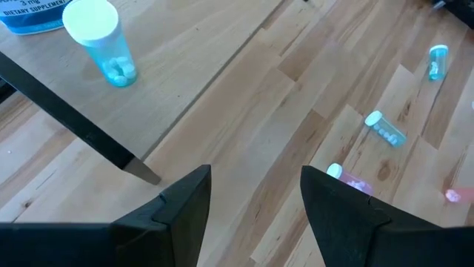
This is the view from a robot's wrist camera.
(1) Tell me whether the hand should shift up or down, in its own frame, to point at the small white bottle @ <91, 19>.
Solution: You'd move up.
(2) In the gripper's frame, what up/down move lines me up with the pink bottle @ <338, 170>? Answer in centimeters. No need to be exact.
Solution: Move the gripper 11 centimeters down.
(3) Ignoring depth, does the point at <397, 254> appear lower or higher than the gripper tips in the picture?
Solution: In the picture, the point at <397, 254> appears lower than the gripper tips.
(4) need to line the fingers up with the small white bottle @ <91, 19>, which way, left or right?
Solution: For the small white bottle @ <91, 19>, it's left.
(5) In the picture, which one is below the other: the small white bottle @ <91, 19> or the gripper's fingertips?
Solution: The gripper's fingertips appear below the small white bottle @ <91, 19> in the picture.
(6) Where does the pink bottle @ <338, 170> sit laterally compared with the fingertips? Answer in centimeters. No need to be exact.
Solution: It comes to 13 centimeters to the right.
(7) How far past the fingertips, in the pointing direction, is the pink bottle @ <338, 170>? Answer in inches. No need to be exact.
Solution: About 8 inches, forward only.
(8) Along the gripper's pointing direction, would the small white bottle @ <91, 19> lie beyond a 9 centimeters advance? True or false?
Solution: False
